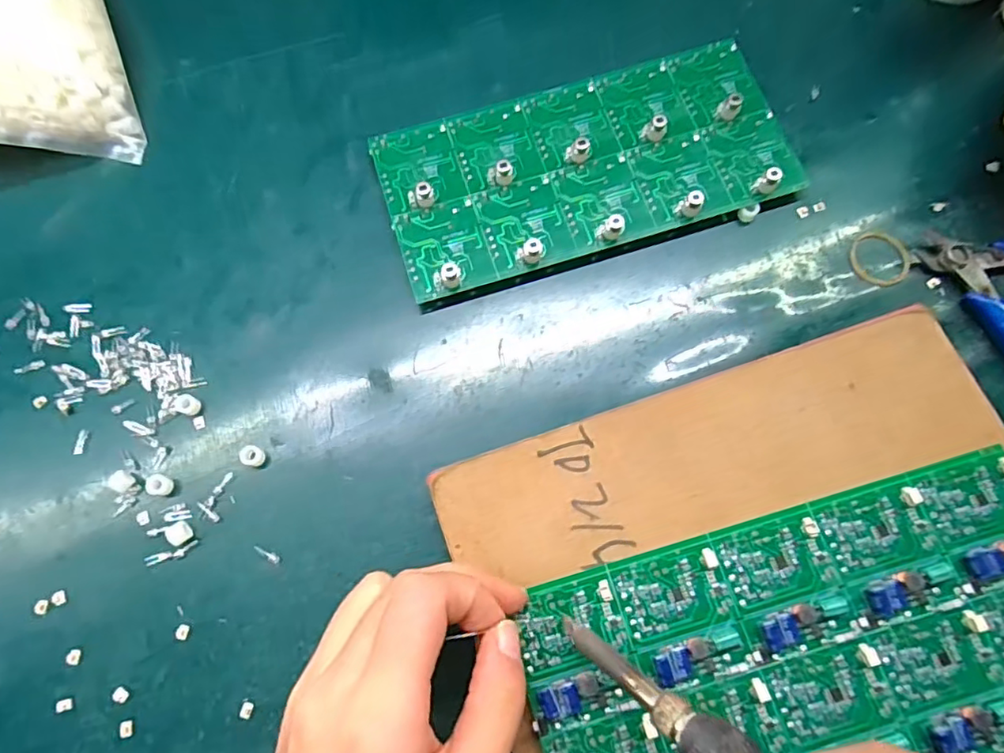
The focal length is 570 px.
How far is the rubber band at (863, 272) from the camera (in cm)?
31.1
